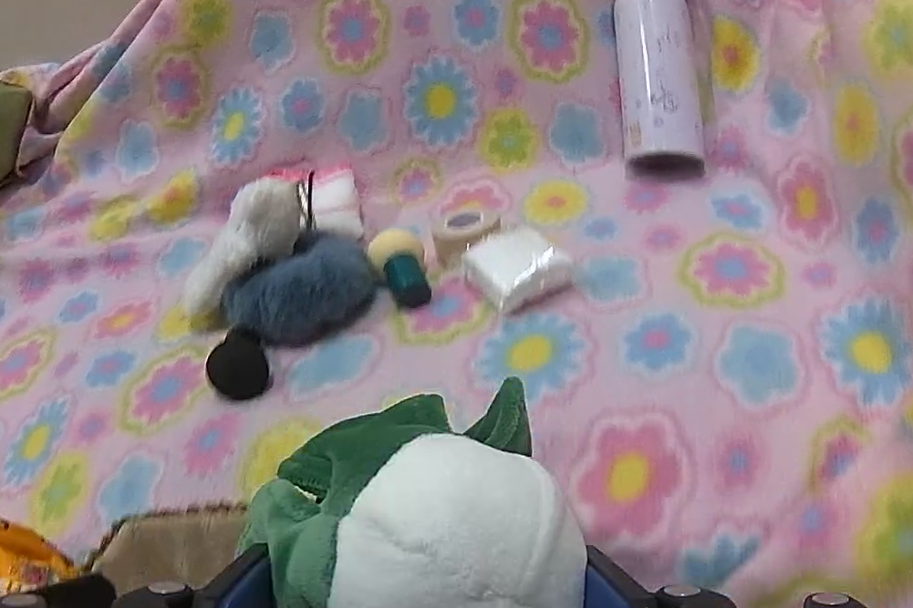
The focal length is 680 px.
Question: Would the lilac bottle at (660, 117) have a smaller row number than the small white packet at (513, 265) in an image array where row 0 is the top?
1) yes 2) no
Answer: 1

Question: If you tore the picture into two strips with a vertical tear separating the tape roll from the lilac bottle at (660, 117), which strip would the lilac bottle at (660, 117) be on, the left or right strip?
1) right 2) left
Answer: 1

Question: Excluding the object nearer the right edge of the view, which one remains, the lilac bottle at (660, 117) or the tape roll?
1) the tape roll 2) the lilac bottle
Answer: 1

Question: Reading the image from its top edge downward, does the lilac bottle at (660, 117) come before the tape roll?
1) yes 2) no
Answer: 1

